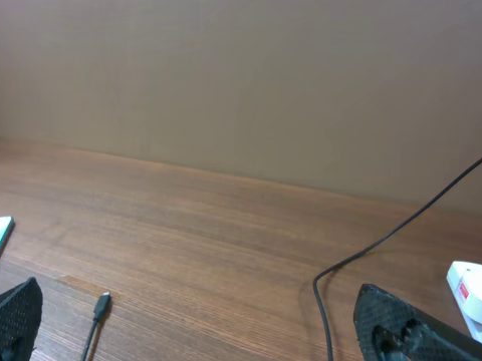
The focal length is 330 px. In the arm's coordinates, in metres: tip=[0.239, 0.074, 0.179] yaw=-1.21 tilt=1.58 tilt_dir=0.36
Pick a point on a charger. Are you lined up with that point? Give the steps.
Charger: at (97, 319)
Spot straight below the gripper: below the image
Offset right in the image ≈ -0.098 m
Offset up in the image ≈ 0.165 m
Image right, in the arm's axes = (cos(yaw), sin(yaw)) = (cos(-1.21), sin(-1.21)) = (0.353, -0.936)
Image up, in the arm's axes = (-sin(yaw), cos(yaw)) = (0.936, 0.353)
Move = offset right * image right + offset up * image up = -0.098 * (0.353, -0.936) + 0.165 * (0.936, 0.353) = (0.120, 0.150) m
Target = tip + move = (0.239, 0.074) + (0.120, 0.150) = (0.359, 0.224) m
Distance to move = sqrt(0.120^2 + 0.150^2) = 0.192 m
Lined up (within 0.02 m)? 0.192 >= 0.02, so no
